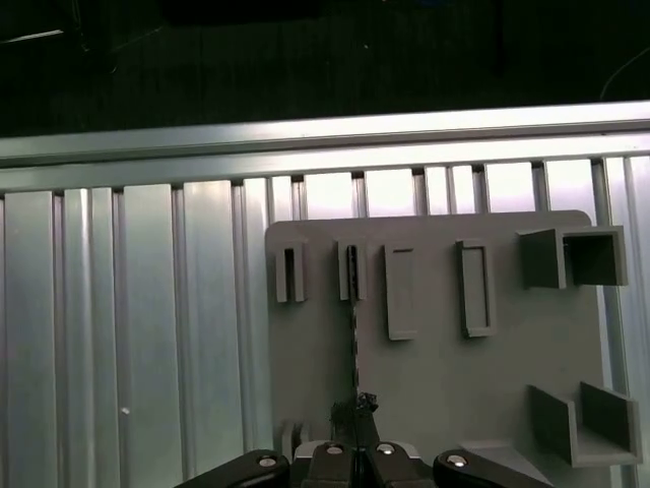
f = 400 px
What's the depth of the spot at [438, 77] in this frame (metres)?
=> 1.077 m
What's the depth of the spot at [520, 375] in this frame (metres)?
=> 0.247 m
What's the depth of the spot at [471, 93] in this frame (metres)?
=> 1.077 m
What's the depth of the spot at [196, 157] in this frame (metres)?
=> 0.265 m
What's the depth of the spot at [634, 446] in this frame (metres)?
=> 0.208 m
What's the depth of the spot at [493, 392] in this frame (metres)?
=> 0.247 m
